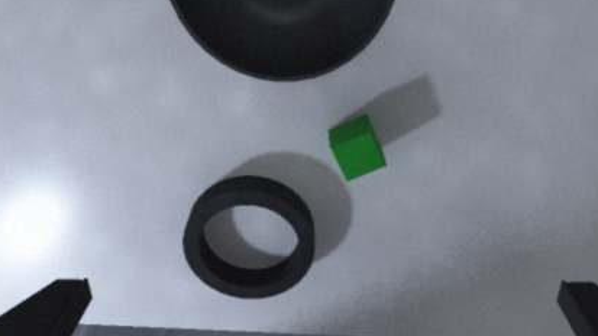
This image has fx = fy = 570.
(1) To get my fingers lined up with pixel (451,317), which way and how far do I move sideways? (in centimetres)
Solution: right 11.3 cm
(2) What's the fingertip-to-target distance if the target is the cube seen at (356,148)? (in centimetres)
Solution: approx. 26.1 cm
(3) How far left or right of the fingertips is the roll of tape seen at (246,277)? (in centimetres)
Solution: left 6.1 cm
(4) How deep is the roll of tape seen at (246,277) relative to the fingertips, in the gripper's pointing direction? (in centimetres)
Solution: approx. 26.8 cm
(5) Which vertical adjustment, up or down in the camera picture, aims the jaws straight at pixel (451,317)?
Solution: down
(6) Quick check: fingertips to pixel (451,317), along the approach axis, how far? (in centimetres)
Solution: approx. 28.6 cm
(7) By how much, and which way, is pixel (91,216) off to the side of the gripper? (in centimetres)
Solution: left 17.9 cm
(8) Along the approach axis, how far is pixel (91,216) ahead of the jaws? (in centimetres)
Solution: approx. 27.5 cm
